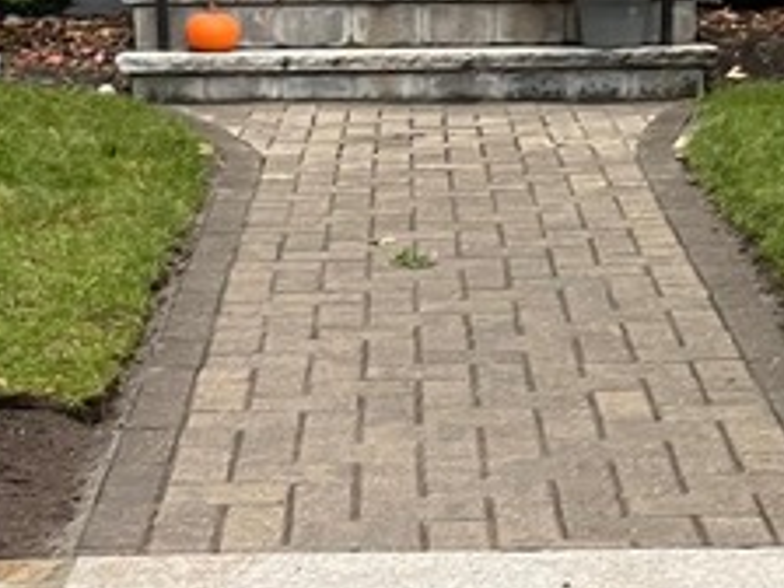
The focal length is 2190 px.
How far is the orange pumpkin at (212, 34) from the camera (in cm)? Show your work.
Endpoints: (184, 31), (242, 31)
Real span ≈ 21.8 cm
Apparent span = 242 - 184 = 58 px
Distance from the camera = focal length × real span / apparent span = 2190 × 21.8 / 58 = 823.1 cm
